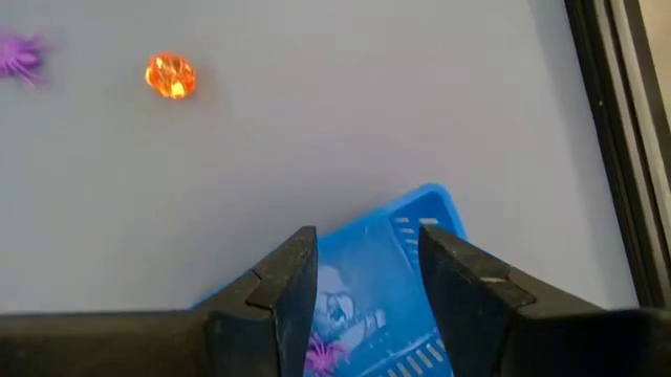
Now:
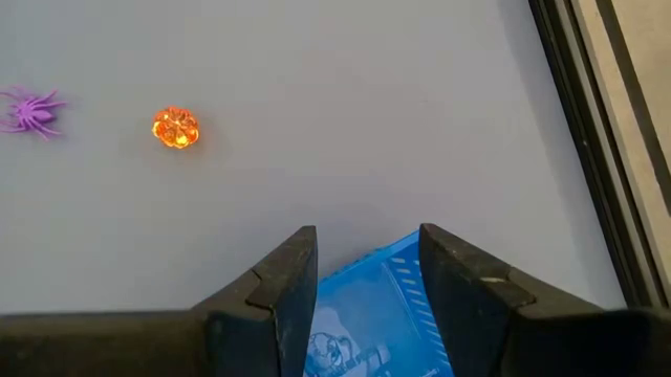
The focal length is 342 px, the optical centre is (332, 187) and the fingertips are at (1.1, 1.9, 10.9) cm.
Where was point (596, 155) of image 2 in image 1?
[612, 118]
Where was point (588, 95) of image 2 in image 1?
[608, 50]
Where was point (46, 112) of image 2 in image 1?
[31, 55]
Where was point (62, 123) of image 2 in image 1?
[48, 68]
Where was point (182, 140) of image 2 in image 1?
[178, 91]
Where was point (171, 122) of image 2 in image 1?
[166, 70]
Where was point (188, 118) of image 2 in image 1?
[184, 67]
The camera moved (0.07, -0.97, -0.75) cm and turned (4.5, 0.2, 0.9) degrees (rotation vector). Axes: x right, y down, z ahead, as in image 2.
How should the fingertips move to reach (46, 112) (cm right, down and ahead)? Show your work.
Same point in image 1: (31, 55)
Lens distortion: small
Without the rotation = (31, 55) rotated by (-4.5, -0.2, -0.9) degrees = (35, 89)
Parallax in y = 89 - 112 = -23 px
Pixels from centre = 89 - 187 = -98 px
Depth = (focal length × move down - pixels from centre × move ahead) / parallax = (342 × (-0.97) - (-98) × (-0.75)) / (-23) = (-331.74 - 73.5) / (-23) = -405.24 / (-23) = 17.6 cm
Right of the camera ≈ -14.9 cm
Down from the camera ≈ -3.9 cm
From the fingertips = (right, down, depth) - fingertips = (-14.9, -3.9, 17.6) - (1.1, 1.9, 10.9) = (-16.0, -5.8, 6.7) cm
Is that point where the fingertips would close? no
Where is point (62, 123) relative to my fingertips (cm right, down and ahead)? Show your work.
Same point in image 1: (48, 68)
Lens distortion: small
Without the rotation = (48, 68) rotated by (-4.5, -0.2, -0.9) degrees = (51, 101)
Parallax in y = 101 - 123 = -22 px
Pixels from centre = 101 - 187 = -86 px
Depth = (focal length × move down - pixels from centre × move ahead) / parallax = (342 × (-0.97) - (-86) × (-0.75)) / (-22) = (-331.74 - 64.5) / (-22) = -396.24 / (-22) = 18.0 cm
Right of the camera ≈ -14.4 cm
Down from the camera ≈ -3.4 cm
From the fingertips = (right, down, depth) - fingertips = (-14.4, -3.4, 18.0) - (1.1, 1.9, 10.9) = (-15.5, -5.3, 7.1) cm
Is that point where the fingertips would close? no
